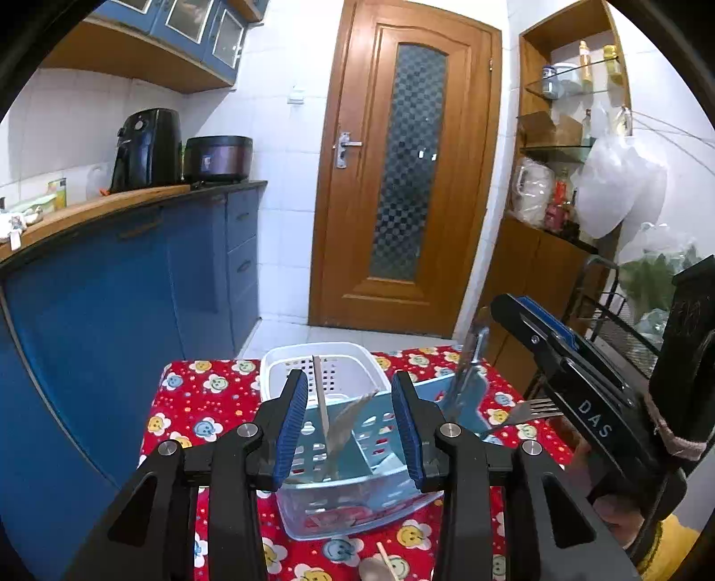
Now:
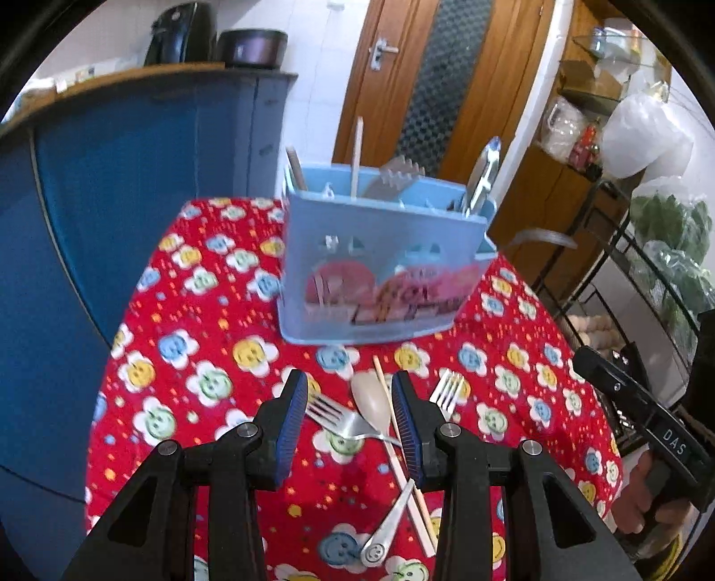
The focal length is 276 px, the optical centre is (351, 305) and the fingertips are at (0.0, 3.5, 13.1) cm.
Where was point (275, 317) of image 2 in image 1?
[277, 515]
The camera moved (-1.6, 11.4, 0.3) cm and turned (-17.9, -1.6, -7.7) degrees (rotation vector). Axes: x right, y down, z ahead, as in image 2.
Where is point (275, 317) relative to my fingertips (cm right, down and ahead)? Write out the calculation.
In image 1: (277, 515)
Lens distortion: too large to triangulate
Depth by eye ≈ 26.1 cm
Right of the camera ≈ -7.4 cm
Down from the camera ≈ 1.3 cm
Offset = (right, down, depth) − fingertips = (-7.4, 1.3, 26.1) − (0.0, 3.5, 13.1) = (-7.4, -2.2, 13.0) cm
Between the fingers? no
